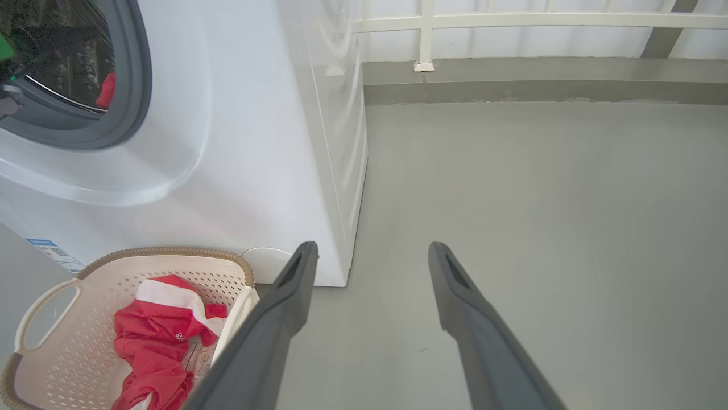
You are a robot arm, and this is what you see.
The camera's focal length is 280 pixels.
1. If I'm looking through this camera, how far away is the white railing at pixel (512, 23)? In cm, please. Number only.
93.4
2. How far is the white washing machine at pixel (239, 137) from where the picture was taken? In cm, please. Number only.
28.8
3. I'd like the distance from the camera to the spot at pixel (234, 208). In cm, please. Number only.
36.7
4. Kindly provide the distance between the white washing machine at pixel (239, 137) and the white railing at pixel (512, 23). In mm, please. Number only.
1098
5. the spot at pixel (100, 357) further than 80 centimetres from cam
no
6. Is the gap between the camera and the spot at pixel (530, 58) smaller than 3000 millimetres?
yes
